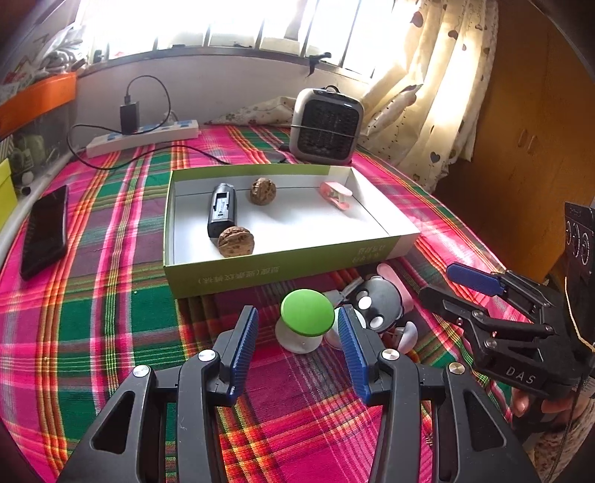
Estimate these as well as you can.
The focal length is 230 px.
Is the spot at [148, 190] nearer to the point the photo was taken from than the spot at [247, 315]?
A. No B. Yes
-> A
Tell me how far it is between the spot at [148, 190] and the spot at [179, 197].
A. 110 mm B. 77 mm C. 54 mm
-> C
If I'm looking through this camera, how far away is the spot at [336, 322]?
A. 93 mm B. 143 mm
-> B
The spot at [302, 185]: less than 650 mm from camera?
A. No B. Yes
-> B
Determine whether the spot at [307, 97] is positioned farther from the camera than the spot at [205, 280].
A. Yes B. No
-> A
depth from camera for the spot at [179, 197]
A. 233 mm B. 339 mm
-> A
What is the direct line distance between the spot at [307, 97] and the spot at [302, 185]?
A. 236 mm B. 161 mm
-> B
